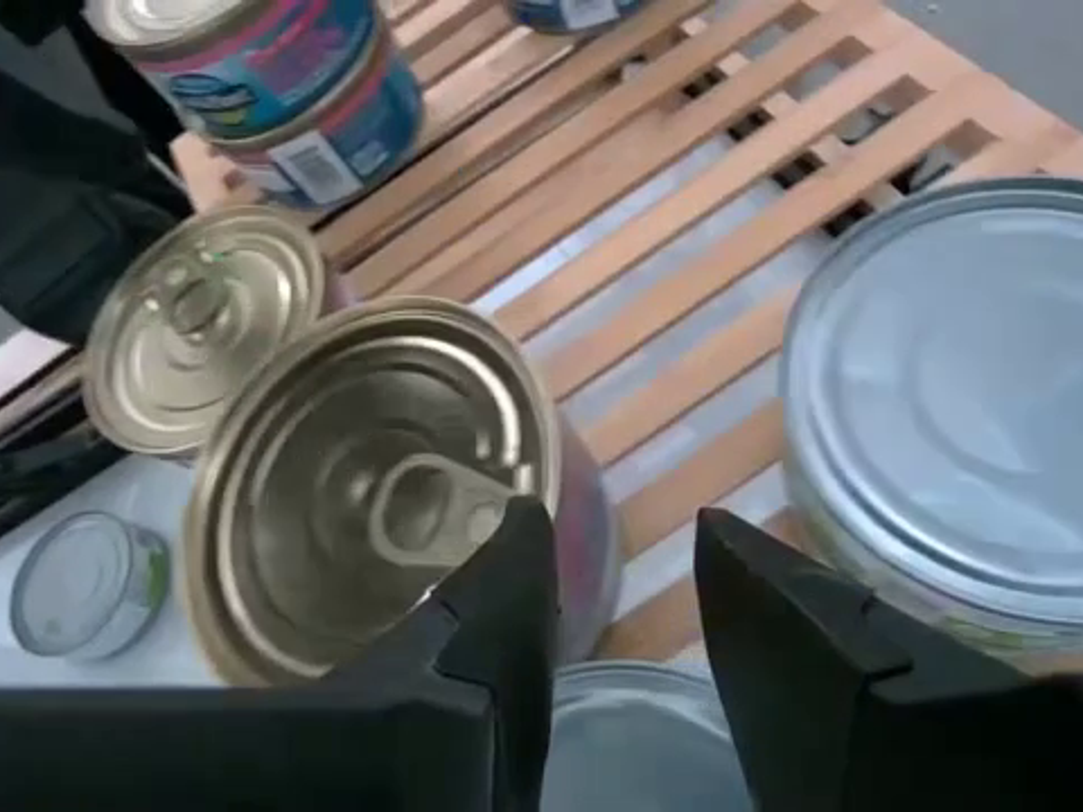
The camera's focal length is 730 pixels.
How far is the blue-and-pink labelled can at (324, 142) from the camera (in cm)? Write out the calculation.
True size ≈ 7.2 cm
Edges: (255, 184), (418, 88)
Size in the image = sqrt((418 - 255)^2 + (184 - 88)^2) = 189 px
Depth = focal length * true size / size in the image = 730 * 7.2 / 189 = 27.8 cm
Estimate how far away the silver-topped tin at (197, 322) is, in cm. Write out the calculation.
True size ≈ 8.6 cm
Edges: (97, 426), (296, 221)
Size in the image = sqrt((296 - 97)^2 + (426 - 221)^2) = 286 px
Depth = focal length * true size / size in the image = 730 * 8.6 / 286 = 22.0 cm
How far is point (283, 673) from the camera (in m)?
0.135
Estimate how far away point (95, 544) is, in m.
0.436
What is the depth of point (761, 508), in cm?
19.4
